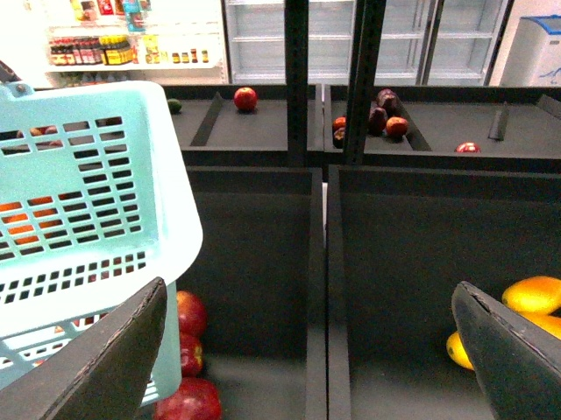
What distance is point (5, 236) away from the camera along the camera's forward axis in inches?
14.85

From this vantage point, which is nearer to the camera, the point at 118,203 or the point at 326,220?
the point at 118,203

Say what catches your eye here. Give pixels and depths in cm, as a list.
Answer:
- basket (167, 175): 23.6 cm
- mango (533, 295): 56.3 cm

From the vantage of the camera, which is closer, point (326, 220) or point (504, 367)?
point (504, 367)

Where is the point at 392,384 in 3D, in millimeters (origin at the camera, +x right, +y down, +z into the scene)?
(160, 246, 499)

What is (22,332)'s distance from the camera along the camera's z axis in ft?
0.511

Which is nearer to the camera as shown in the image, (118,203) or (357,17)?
(118,203)

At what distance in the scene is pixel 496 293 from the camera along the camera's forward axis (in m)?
0.630

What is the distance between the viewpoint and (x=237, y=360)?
1.716ft

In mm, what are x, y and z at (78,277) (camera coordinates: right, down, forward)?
(-240, 75, 410)

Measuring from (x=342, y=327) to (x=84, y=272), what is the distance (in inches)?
13.82

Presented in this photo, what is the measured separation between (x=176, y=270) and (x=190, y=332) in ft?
1.293

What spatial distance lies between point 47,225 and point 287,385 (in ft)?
1.218

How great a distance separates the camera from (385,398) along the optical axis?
0.481 metres

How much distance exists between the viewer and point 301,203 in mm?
906

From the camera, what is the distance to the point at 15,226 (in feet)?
1.226

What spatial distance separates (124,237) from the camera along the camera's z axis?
427 mm

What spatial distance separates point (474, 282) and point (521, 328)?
2.183 ft
